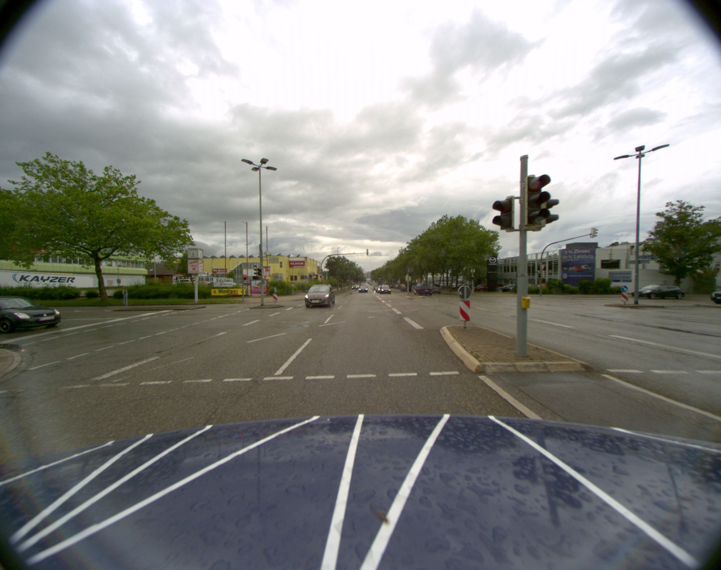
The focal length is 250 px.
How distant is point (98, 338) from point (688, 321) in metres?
23.8

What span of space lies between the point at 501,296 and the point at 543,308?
15620mm

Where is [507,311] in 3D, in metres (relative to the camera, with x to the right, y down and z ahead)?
(8.08, 1.32, 14.05)

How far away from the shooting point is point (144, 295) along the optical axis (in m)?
26.7

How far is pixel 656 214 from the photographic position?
31.2m

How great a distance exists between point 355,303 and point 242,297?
15.3 meters

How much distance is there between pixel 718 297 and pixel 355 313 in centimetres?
2800

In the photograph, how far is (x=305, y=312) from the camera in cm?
1564

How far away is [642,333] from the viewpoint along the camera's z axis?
7864 mm

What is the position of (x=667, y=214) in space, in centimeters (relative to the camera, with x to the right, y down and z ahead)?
(3706, -890, 3069)

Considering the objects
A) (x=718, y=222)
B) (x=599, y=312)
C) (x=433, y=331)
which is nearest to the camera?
(x=433, y=331)

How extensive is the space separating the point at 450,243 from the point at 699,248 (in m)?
27.0

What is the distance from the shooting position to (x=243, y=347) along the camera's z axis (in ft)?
23.7

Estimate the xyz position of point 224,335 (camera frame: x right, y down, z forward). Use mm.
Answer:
(-4976, 1716, 9168)

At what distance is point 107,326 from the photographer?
40.7ft

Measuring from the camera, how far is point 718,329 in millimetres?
8835

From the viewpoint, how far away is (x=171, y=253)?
23.8 m

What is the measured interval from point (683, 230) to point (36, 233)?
60.8 meters

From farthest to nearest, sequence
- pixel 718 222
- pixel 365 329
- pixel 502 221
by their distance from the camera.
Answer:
pixel 718 222, pixel 365 329, pixel 502 221

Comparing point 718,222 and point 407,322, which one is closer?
point 407,322

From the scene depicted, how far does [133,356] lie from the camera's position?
270 inches

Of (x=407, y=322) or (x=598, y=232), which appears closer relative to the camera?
(x=407, y=322)

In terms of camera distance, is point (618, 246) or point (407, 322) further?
point (618, 246)
